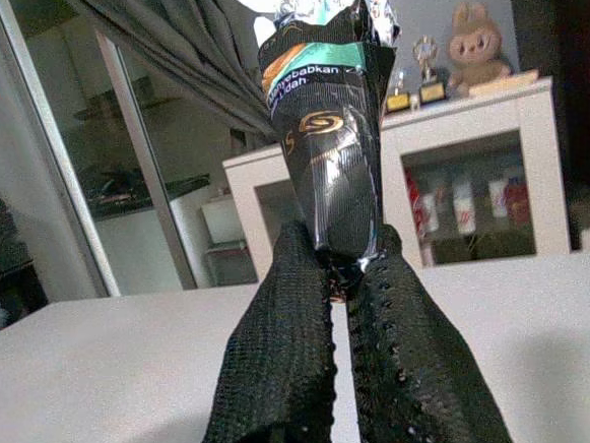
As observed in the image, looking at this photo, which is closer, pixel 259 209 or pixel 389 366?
pixel 389 366

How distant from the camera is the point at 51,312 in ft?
2.731

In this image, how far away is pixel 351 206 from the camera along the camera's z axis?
0.092m

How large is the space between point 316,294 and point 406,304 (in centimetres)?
1.6

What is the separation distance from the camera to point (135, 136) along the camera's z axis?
1.483 m

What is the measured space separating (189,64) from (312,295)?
4.188 ft

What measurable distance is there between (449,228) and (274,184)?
0.423 m

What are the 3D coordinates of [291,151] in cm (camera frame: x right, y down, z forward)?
(-0.1, -1.9, 11.0)

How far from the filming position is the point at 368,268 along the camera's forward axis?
0.083 meters

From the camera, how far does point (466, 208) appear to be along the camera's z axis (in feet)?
2.970

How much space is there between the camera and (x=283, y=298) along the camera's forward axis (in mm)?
71

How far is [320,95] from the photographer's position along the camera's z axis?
0.115m

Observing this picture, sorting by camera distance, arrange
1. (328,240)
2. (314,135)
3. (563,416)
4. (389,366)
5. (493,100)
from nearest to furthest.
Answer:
(389,366) < (328,240) < (314,135) < (563,416) < (493,100)

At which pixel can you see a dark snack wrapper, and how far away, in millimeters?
(326,141), 105 millimeters

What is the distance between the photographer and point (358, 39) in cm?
12.7

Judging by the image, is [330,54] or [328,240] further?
[330,54]

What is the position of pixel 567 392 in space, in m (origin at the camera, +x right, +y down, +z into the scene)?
(0.191, 0.120, 0.285)

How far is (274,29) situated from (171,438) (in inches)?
13.87
